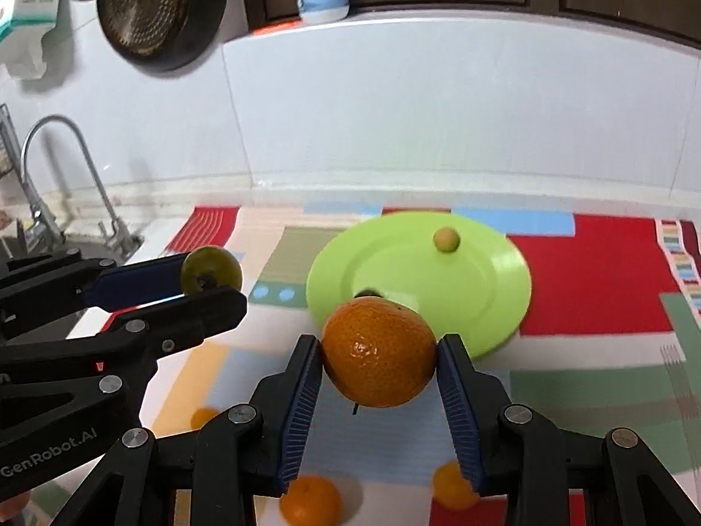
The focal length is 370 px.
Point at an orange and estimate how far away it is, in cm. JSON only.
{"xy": [378, 345], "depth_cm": 10.7}
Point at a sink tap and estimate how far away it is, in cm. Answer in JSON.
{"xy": [121, 241], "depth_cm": 48.0}
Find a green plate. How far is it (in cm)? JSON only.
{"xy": [471, 291], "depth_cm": 35.2}
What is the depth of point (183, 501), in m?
0.203
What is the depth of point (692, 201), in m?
0.376
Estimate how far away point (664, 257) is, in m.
0.358
